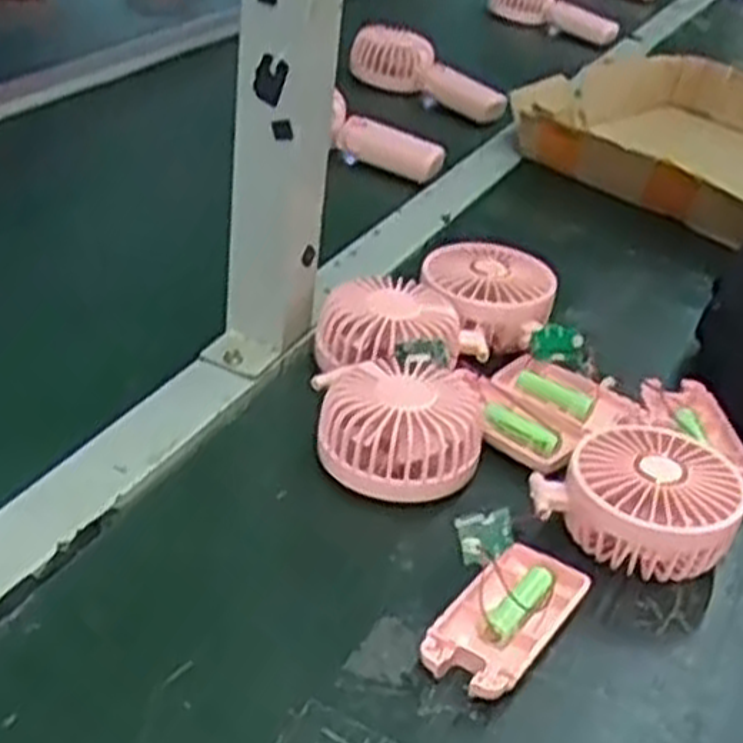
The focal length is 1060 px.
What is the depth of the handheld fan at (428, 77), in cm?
109.5
